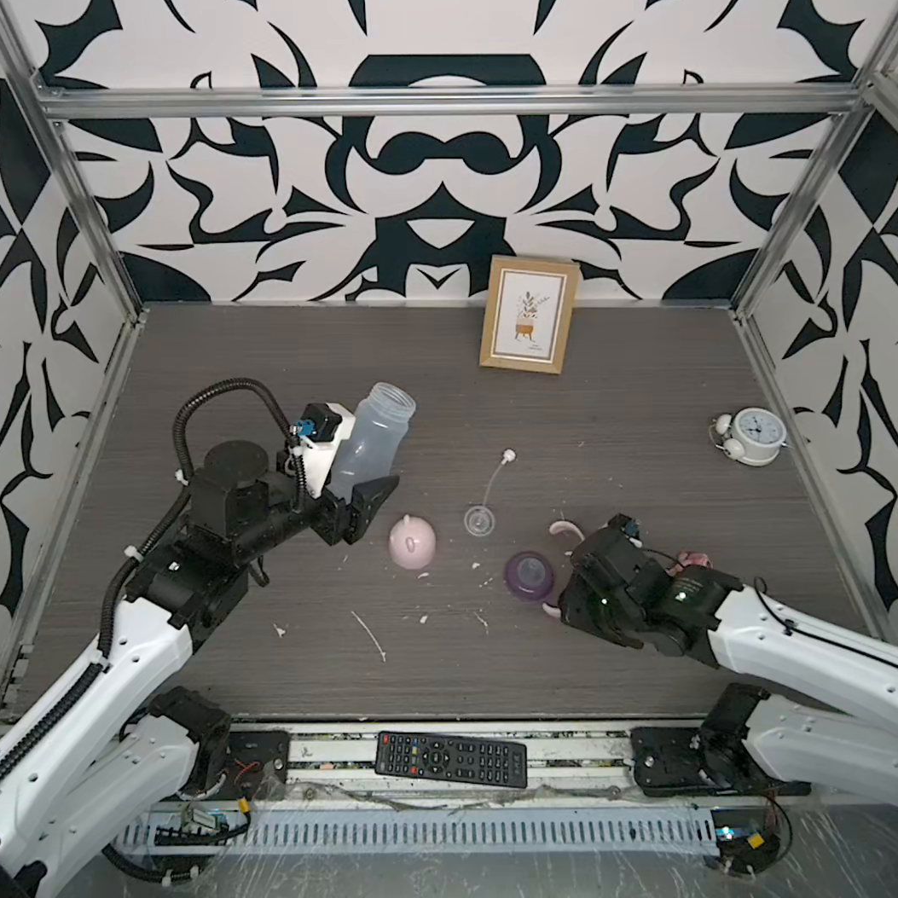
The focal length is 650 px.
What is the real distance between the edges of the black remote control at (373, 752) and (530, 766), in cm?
18.1
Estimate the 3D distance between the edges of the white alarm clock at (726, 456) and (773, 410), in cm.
10.9
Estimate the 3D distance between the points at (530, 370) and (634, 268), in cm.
30.7
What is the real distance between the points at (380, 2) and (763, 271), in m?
0.82
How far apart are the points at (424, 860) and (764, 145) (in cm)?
109.6
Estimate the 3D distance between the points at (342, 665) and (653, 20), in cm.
94.9
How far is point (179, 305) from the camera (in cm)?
124.8
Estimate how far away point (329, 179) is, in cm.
106.9
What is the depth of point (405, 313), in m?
1.28
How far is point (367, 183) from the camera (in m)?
1.07
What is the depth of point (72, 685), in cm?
47.3
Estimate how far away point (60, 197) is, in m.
1.05
